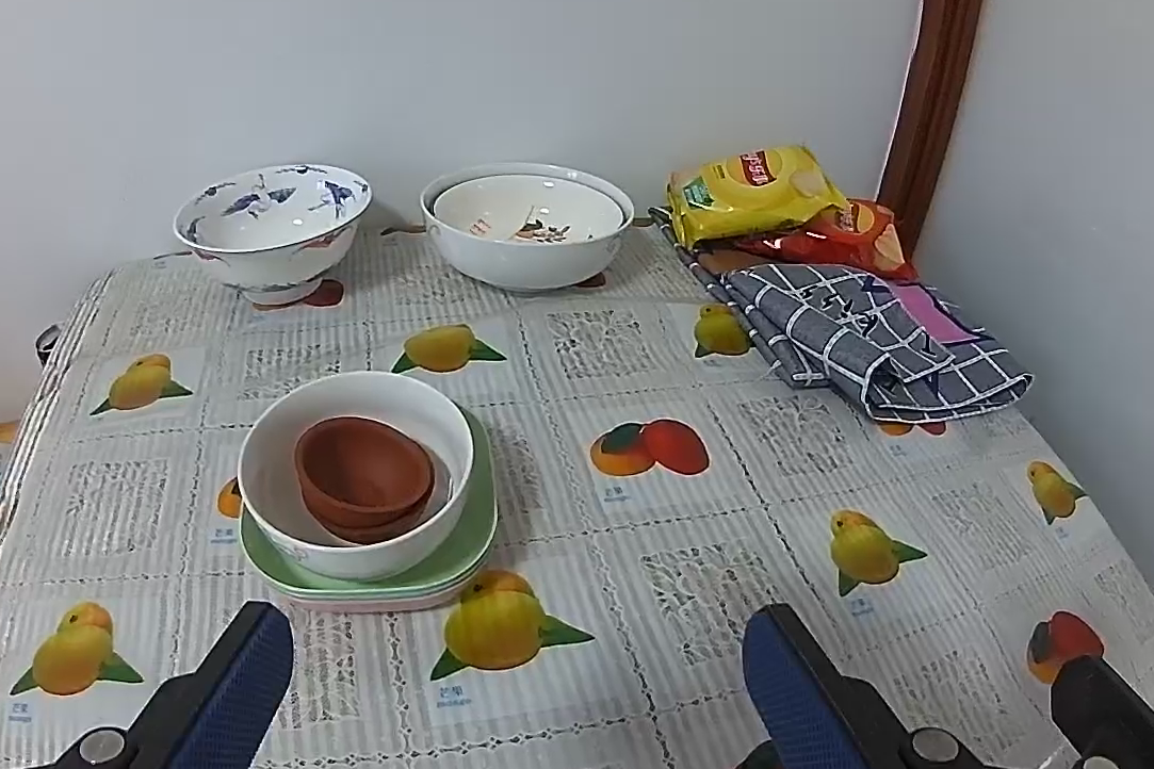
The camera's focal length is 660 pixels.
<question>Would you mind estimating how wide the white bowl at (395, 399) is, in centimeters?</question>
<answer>12.2 centimeters</answer>
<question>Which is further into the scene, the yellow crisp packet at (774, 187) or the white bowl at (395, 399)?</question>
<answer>the yellow crisp packet</answer>
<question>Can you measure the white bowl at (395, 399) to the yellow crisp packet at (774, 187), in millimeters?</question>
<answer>466 millimeters</answer>
